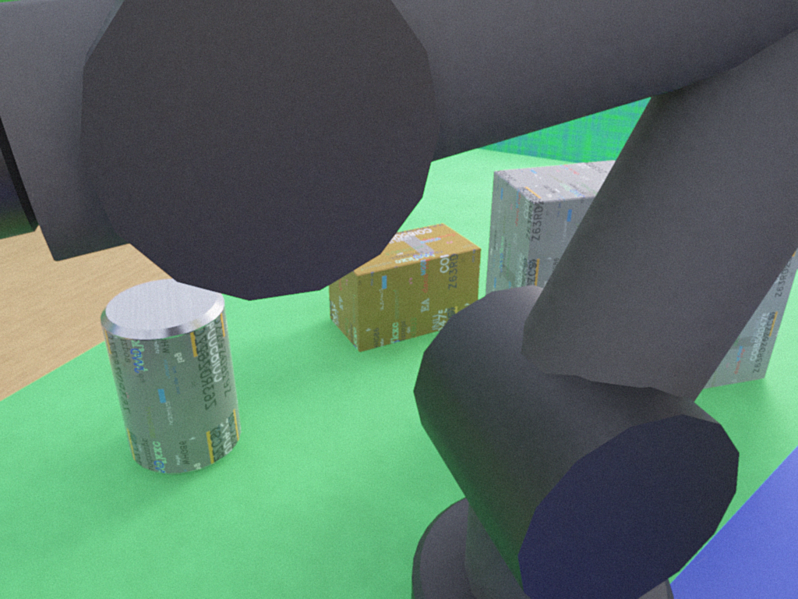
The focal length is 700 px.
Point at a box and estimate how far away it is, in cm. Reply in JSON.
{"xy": [407, 288], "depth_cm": 58.1}
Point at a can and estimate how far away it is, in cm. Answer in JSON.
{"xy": [173, 375], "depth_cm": 41.7}
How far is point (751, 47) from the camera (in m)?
0.23
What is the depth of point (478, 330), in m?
0.31
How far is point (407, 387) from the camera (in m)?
0.54
